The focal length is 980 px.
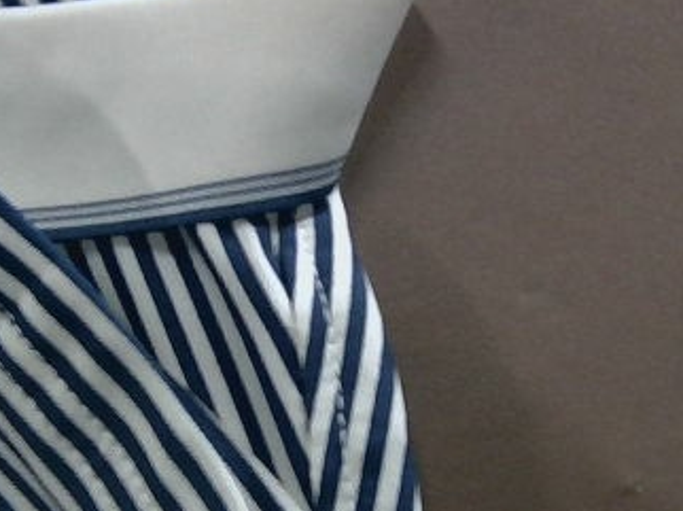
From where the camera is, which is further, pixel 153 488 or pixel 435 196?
pixel 435 196

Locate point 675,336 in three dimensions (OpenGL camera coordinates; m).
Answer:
(0.057, -0.014, -0.172)

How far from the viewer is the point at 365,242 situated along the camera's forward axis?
0.176 m

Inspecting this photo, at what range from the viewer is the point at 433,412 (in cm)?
17.0

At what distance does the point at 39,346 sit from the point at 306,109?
0.199 feet

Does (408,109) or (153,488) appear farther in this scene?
(408,109)

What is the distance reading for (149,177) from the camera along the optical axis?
171mm

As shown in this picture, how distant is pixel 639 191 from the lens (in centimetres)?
17.7

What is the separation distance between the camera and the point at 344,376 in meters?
0.165

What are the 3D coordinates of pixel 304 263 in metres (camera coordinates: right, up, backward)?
(-0.006, -0.001, -0.168)

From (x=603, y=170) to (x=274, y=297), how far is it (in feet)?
0.203

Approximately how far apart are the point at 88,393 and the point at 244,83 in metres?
0.059

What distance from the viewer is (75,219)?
6.74 inches

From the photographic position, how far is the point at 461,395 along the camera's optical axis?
0.171 meters

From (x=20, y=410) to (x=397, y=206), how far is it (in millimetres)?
74

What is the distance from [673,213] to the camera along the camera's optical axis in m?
0.176

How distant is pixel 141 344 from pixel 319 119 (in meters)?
0.049

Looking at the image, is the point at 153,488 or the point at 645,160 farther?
the point at 645,160

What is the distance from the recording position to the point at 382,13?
17.4cm

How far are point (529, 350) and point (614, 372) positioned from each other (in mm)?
15

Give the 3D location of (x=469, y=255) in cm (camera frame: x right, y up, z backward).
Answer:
(2.2, 0.0, -17.5)
